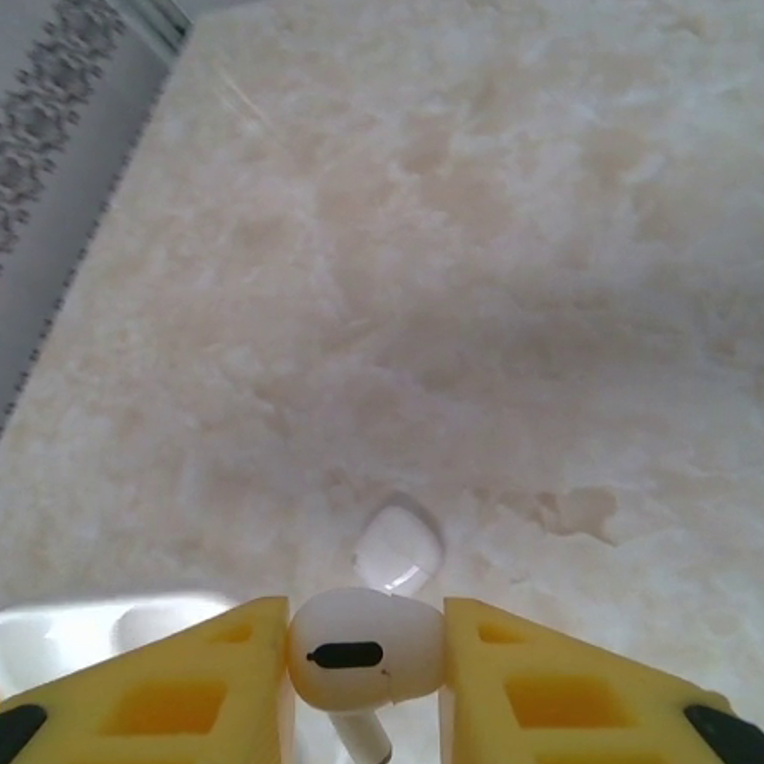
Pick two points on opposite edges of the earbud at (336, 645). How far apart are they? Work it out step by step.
True span ≈ 1.7 cm
Opposite edges: (294, 616), (411, 697)
Apparent span = sqrt((411 - 294)^2 + (697 - 616)^2) = 142 px
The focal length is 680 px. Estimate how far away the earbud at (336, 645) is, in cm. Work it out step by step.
Depth = focal length * true span / apparent span = 680 * 1.7 / 142 = 8.1 cm
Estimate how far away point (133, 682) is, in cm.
6.9
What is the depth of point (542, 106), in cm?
45.2
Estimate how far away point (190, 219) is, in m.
0.599
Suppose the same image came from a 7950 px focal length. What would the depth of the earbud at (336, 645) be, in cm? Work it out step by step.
Depth = focal length * true span / apparent span = 7950 * 1.7 / 142 = 95.2 cm
